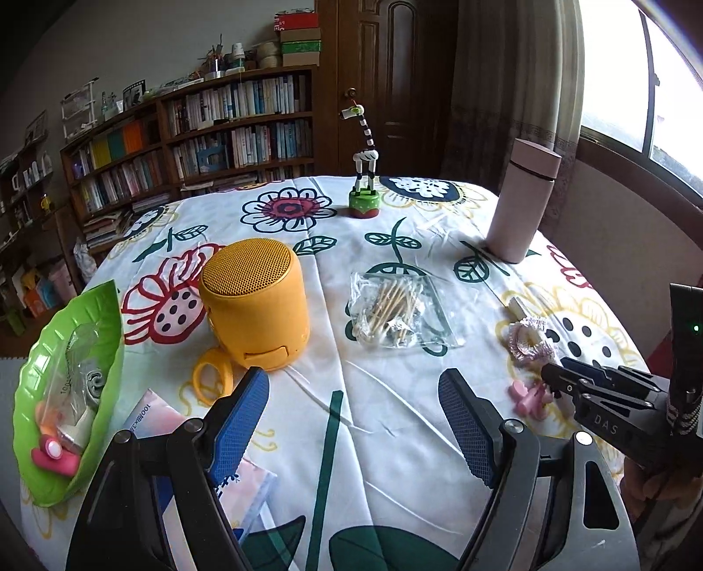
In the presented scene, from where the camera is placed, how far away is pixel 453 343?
219 millimetres

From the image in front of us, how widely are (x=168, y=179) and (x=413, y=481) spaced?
1621mm

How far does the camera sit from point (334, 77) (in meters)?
1.120

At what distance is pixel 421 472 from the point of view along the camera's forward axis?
14.4cm

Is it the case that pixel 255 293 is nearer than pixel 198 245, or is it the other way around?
pixel 255 293

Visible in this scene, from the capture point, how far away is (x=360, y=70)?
112.0 centimetres

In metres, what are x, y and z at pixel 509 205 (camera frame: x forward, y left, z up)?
(0.278, -0.191, 0.113)

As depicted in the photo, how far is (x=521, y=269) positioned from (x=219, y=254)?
34.1 cm

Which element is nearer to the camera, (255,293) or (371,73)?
(255,293)

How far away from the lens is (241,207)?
0.399 meters

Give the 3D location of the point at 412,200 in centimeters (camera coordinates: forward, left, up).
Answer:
(42.8, -10.1, 16.4)

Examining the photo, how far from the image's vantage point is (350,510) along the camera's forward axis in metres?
0.126

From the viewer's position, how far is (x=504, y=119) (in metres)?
0.967

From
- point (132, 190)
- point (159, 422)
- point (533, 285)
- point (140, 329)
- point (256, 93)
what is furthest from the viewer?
point (132, 190)

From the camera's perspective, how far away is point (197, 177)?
3.800 ft

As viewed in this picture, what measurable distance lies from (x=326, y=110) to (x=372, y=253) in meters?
1.379

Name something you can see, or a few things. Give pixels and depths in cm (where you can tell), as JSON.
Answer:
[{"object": "green leaf tray", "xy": [101, 352]}, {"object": "yellow speaker", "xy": [255, 303], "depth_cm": 14.5}, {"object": "cotton swab bag", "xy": [396, 312], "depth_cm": 23.8}, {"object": "tissue pack", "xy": [246, 483], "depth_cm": 10.3}]

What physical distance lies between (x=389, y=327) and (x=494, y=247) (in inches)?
8.09
